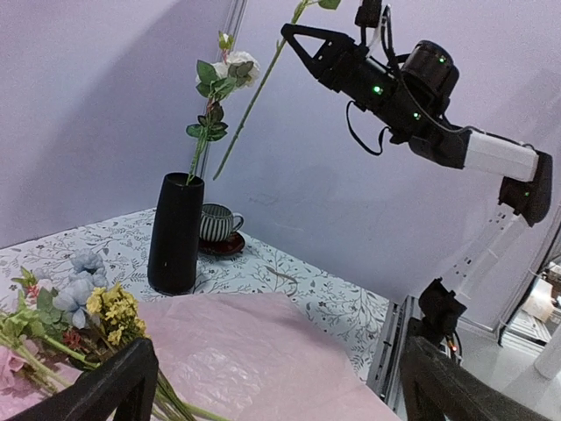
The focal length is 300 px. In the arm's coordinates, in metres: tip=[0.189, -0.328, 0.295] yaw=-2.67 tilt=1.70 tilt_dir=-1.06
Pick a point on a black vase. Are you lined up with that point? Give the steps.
Black vase: pixel (173, 246)
Where the gripper would land if lowered straight down: below the image
Gap right in the image ~ -0.136 m
Gap up in the image ~ 0.369 m
Image right, in the arm's axes = (cos(yaw), sin(yaw)) = (cos(-2.67), sin(-2.67)) = (-0.891, -0.454)
Image up, in the arm's axes = (-sin(yaw), cos(yaw)) = (0.454, -0.891)
Move = gap right * image right + gap up * image up = -0.136 * (-0.891, -0.454) + 0.369 * (0.454, -0.891) = (0.289, -0.267) m
Goal = tip + move = (0.189, -0.328) + (0.289, -0.267) = (0.478, -0.595) m
Distance to move = sqrt(0.289**2 + (-0.267)**2) = 0.393 m
Lined up (within 0.02 m)? 0.393 >= 0.02, so no
